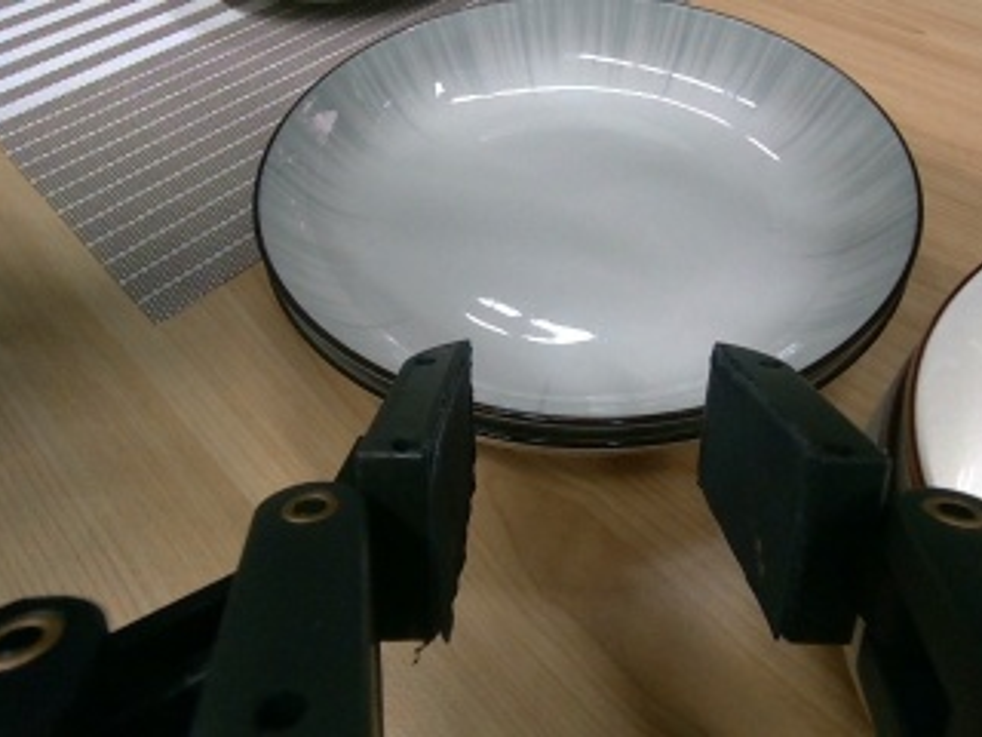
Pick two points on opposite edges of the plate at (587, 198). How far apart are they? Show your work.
True size ~ 16.7 cm
Edge pixels: (256, 222), (919, 222)
Size in the image = 919 - 256 = 663 px
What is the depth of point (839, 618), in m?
0.075
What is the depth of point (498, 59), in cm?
23.8
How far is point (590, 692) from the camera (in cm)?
14.0
